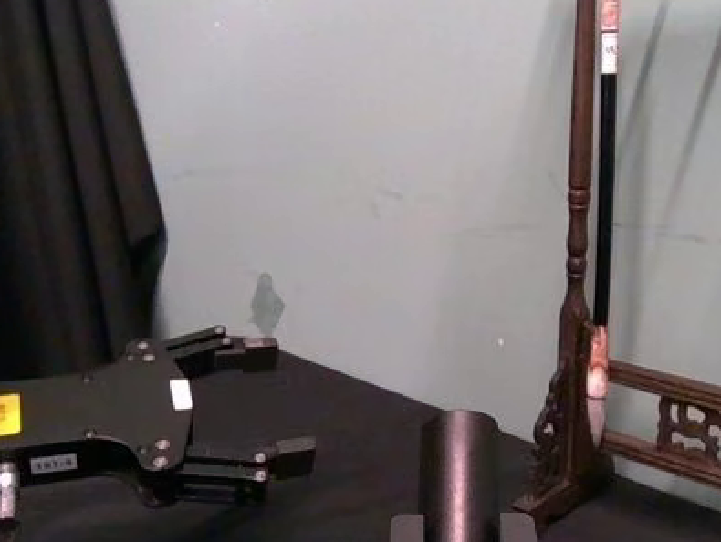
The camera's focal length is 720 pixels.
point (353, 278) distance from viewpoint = 681 mm.
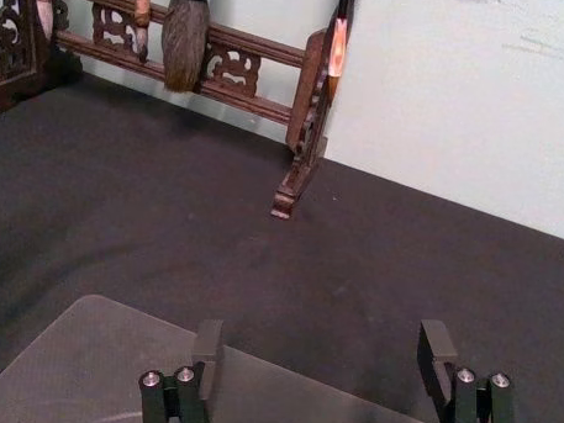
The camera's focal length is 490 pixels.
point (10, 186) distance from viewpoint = 330 mm.
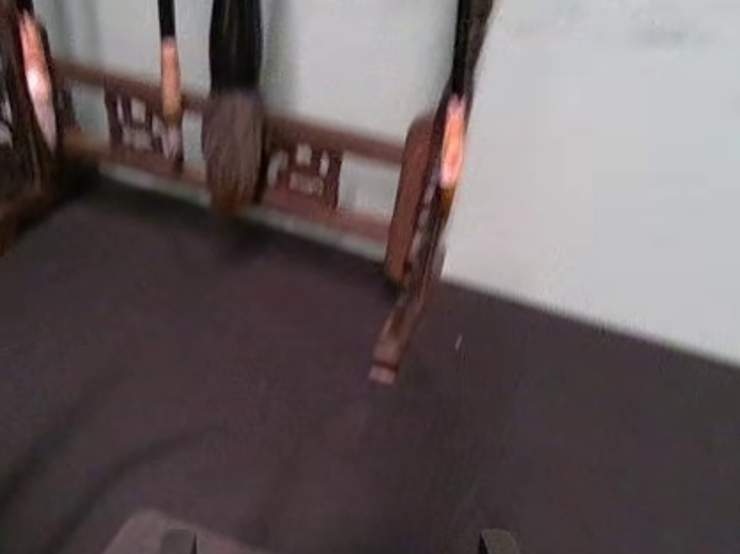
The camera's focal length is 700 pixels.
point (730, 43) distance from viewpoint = 318 mm.
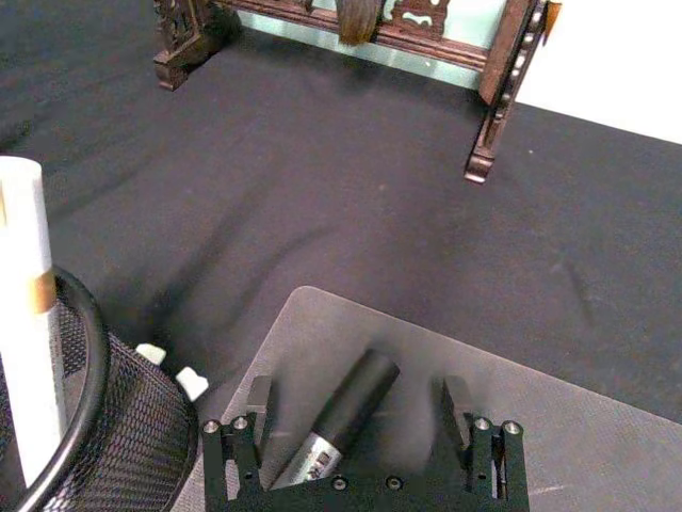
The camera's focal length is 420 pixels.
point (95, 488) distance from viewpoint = 123 mm.
